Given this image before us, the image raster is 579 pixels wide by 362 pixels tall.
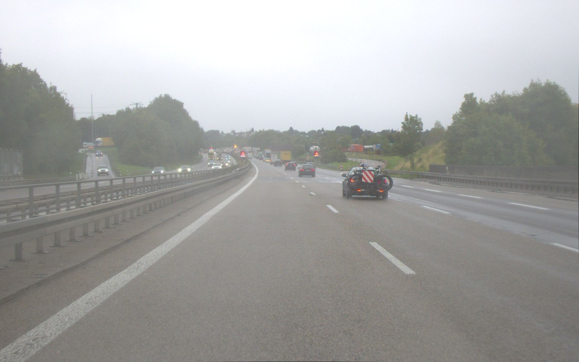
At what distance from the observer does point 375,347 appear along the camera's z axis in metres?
9.00

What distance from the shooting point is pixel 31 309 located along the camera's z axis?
1115cm

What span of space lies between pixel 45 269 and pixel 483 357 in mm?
8289

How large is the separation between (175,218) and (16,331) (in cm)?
1926

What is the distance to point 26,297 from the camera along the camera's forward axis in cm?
1168

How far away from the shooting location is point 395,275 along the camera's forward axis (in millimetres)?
15016

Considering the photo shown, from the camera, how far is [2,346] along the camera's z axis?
889 centimetres

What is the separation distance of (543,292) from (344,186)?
3086 centimetres

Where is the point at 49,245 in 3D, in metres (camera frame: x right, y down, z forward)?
(-3.82, 1.08, 16.60)

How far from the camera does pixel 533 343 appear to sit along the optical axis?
30.4ft

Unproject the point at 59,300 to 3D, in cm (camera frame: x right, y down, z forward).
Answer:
(-265, 141, 1200)

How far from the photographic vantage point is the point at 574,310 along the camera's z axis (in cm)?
1146

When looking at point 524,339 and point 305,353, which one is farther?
point 524,339

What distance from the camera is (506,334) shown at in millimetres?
9739

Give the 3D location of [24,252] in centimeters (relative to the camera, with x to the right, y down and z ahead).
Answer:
(-387, 111, 1522)

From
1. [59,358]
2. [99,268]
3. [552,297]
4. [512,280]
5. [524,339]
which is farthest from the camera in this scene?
[99,268]

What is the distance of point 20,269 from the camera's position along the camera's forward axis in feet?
48.0

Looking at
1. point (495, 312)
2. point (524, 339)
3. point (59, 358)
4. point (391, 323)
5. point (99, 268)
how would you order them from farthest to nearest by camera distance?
point (99, 268) → point (495, 312) → point (391, 323) → point (524, 339) → point (59, 358)

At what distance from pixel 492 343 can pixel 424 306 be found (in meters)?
2.29

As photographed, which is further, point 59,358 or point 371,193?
point 371,193

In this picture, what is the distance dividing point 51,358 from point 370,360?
257 cm

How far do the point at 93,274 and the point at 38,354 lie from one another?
6334 millimetres

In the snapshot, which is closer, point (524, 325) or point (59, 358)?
point (59, 358)
